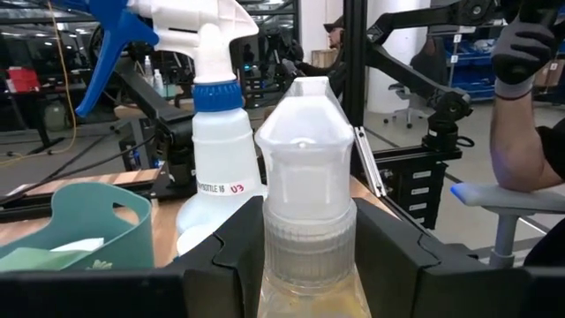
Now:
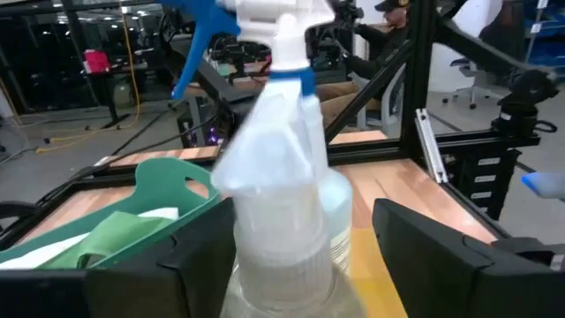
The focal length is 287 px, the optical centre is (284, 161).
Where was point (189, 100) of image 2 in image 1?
[132, 122]
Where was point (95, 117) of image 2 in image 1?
[22, 142]
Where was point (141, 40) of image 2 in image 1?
[80, 59]
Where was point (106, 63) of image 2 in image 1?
[35, 82]
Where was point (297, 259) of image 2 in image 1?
moved
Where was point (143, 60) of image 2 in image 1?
[81, 80]
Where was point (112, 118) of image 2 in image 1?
[43, 143]
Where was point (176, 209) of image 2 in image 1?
[100, 240]
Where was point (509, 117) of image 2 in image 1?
[436, 134]
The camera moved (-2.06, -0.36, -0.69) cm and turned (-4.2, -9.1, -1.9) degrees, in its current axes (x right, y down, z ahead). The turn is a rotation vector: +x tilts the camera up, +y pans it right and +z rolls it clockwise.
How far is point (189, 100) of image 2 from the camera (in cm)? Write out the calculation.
Same point in image 1: (132, 122)
Lens distortion: small
Corrected for the turn = (132, 122) rotated by (4.2, 9.1, 1.9) degrees = (186, 100)
Shift in x = 186 - 189 = -3 px, too small to triangulate
Depth: about 179.6 cm
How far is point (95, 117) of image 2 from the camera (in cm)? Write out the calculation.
Same point in image 1: (22, 142)
Lens distortion: small
Corrected for the turn = (22, 142) rotated by (4.2, 9.1, 1.9) degrees = (95, 117)
Shift in x = 95 - 95 = 0 px, too small to triangulate
Depth: about 430.1 cm
